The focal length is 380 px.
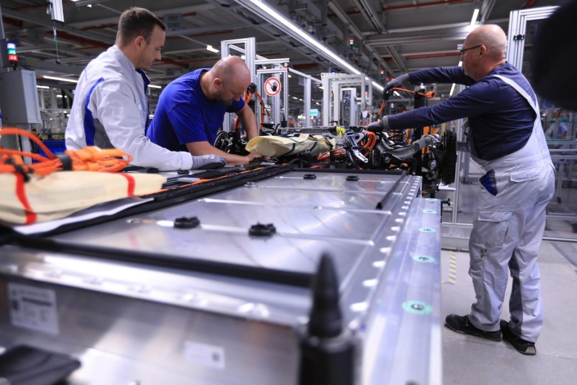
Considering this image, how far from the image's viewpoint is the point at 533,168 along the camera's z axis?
7.54 ft

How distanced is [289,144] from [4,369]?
1765 mm

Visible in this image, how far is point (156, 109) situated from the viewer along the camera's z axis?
8.75 feet

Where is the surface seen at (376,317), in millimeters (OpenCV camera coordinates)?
(140, 200, 601)

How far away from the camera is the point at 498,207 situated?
2.38 m

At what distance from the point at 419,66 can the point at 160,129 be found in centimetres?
1467

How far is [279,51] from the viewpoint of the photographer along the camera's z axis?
12594 mm

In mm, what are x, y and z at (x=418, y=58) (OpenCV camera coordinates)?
(4783, -4917, 13773)

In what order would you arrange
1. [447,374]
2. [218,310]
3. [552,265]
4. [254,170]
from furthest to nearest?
1. [552,265]
2. [447,374]
3. [254,170]
4. [218,310]

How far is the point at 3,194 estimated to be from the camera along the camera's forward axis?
2.40ft

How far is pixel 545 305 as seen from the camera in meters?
3.09

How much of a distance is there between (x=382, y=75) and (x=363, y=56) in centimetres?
435

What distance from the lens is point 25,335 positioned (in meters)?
0.68

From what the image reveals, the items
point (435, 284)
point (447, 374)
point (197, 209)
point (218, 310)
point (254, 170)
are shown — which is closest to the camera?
point (218, 310)

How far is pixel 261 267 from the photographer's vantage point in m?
0.61

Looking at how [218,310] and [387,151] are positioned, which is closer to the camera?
[218,310]

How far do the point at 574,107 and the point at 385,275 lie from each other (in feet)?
2.14

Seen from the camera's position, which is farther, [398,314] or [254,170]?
[254,170]

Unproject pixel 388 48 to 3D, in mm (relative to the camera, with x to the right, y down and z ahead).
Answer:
(3110, -4485, 11680)

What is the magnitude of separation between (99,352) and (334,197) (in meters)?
0.91

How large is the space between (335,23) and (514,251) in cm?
855

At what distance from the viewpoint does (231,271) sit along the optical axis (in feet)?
2.00

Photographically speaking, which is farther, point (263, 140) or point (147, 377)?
point (263, 140)
